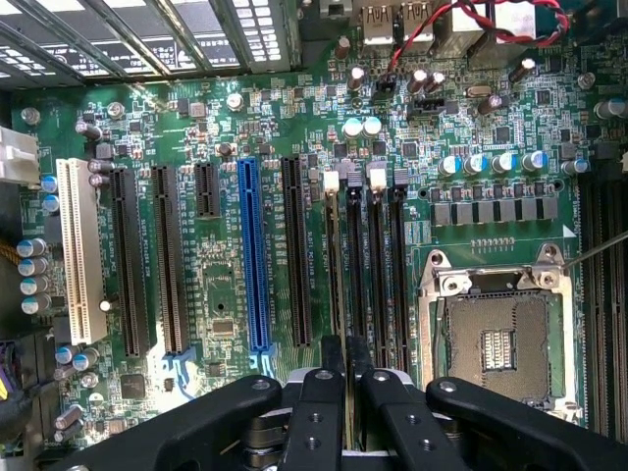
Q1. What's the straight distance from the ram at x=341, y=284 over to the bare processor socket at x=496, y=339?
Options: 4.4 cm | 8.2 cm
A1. 8.2 cm

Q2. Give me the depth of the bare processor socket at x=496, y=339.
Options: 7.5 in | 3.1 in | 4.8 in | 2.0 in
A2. 7.5 in

